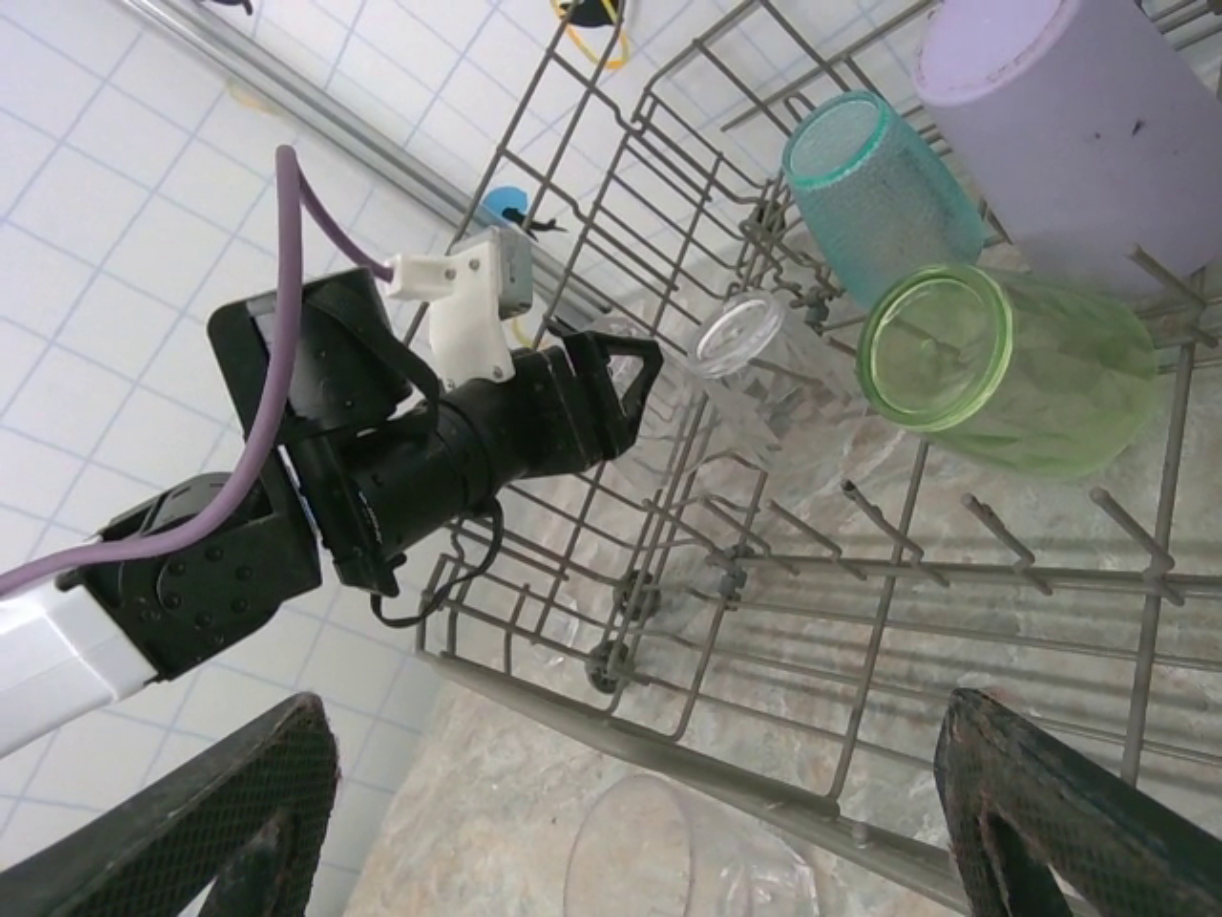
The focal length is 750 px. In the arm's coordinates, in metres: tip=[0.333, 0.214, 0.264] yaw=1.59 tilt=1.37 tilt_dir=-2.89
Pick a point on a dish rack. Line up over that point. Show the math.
Dish rack: at (680, 593)
Where the gripper would land: below the picture
Offset right in the picture ≈ -0.233 m
Offset up in the picture ≈ 0.268 m
Picture right, in the arm's axes = (cos(yaw), sin(yaw)) = (cos(1.59), sin(1.59)) = (-0.019, 1.000)
Picture up, in the arm's axes = (-sin(yaw), cos(yaw)) = (-1.000, -0.019)
Move = offset right · picture right + offset up · picture up = -0.233 · (-0.019, 1.000) + 0.268 · (-1.000, -0.019) = (-0.264, -0.238) m
Goal = tip + move = (0.333, 0.214) + (-0.264, -0.238) = (0.069, -0.024) m
Length of the move = √((-0.264)² + (-0.238)²) = 0.355 m
Lined up before the move (within 0.02 m)? 0.355 ≥ 0.02, so no
